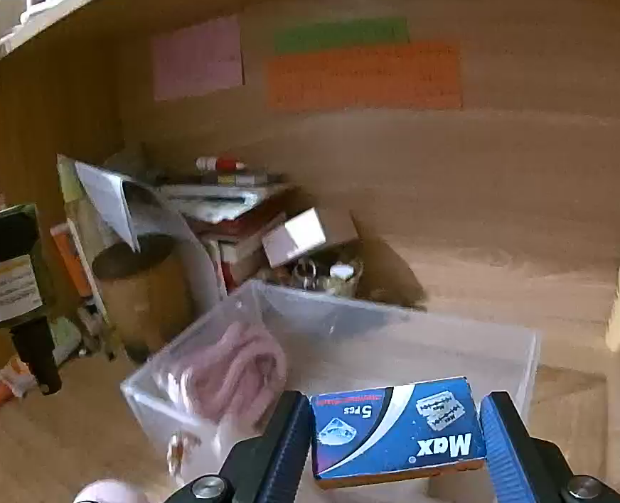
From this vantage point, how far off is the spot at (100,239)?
Depth: 44.9 centimeters.
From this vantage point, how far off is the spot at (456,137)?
Depth: 38.6 centimeters.
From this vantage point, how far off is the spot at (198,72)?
Depth: 49.3 centimeters.
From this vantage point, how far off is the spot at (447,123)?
Depth: 38.5 centimeters.
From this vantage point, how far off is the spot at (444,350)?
Depth: 32.4 centimeters.
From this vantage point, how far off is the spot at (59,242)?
Depth: 50.2 centimeters.
